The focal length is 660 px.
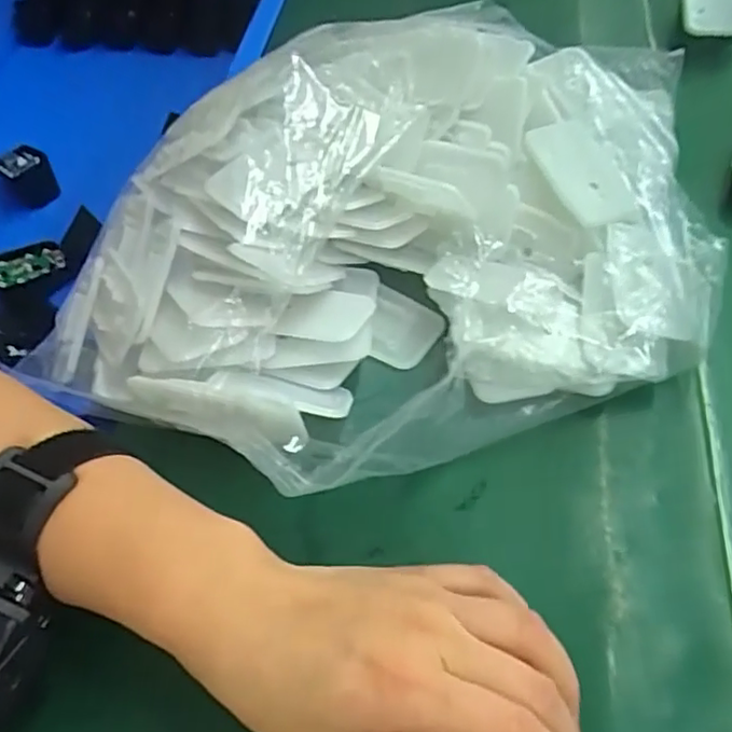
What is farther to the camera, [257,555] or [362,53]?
[362,53]

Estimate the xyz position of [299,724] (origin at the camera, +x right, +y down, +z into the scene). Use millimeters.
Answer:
(-22, 118, 215)

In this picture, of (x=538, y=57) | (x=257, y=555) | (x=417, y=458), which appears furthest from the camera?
(x=538, y=57)

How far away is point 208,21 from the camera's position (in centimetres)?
67.4

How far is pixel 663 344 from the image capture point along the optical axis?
306 millimetres

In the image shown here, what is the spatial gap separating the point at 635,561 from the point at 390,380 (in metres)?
0.146

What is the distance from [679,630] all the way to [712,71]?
36.5 cm

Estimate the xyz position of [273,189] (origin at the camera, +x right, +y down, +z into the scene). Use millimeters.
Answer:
(-46, -88, 330)

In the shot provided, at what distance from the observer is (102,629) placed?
258mm

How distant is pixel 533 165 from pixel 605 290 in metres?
0.090

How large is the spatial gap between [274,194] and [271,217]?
0.013m

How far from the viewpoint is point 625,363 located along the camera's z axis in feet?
0.919

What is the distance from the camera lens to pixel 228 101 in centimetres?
37.2

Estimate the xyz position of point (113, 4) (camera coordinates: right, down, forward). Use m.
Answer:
(-0.264, -0.378, 0.693)

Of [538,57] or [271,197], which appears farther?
[538,57]

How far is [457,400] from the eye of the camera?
315 mm

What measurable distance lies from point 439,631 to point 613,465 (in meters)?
0.129

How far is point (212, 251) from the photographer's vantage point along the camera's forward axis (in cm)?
33.3

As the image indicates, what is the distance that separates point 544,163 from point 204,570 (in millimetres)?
260

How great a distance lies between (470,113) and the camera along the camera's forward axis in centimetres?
37.0

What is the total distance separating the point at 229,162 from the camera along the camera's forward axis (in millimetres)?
339

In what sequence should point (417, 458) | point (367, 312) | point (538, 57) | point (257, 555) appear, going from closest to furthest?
point (257, 555)
point (417, 458)
point (367, 312)
point (538, 57)

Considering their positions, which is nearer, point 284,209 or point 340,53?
point 284,209
